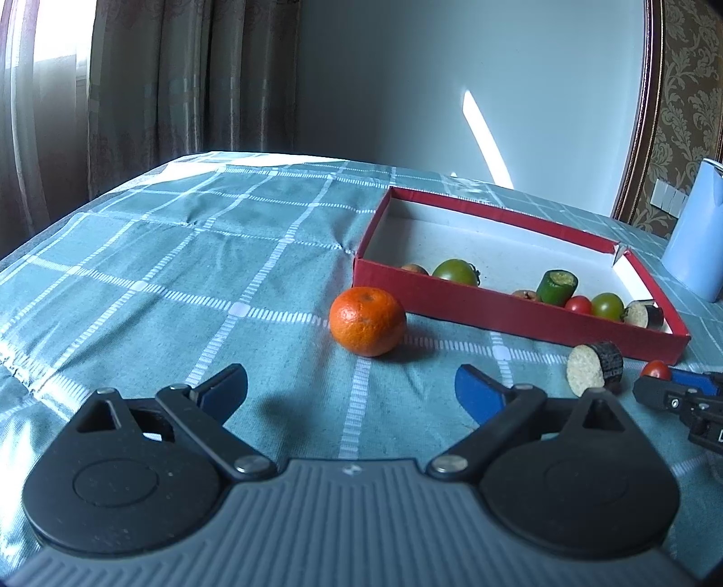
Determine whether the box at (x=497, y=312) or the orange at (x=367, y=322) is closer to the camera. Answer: the orange
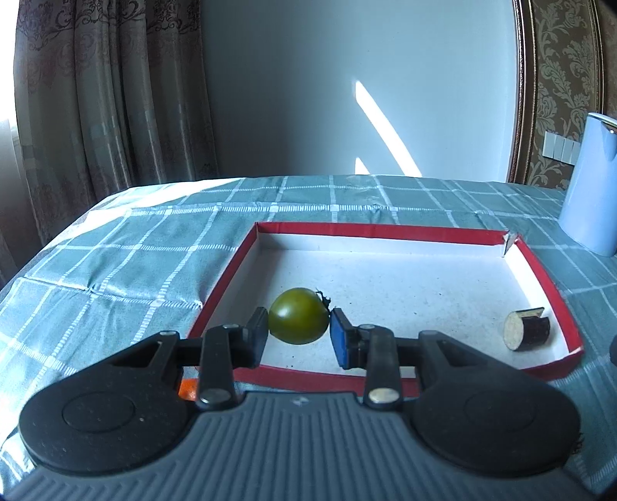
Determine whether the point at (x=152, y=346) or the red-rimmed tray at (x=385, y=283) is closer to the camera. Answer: the point at (x=152, y=346)
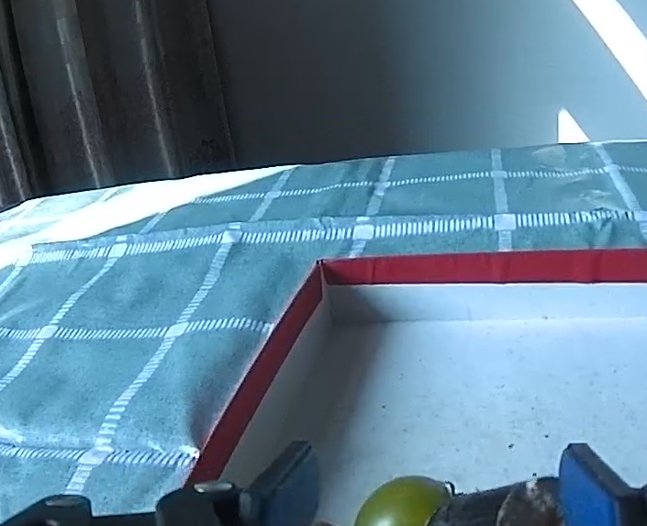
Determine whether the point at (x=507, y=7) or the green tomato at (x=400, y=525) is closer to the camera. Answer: the green tomato at (x=400, y=525)
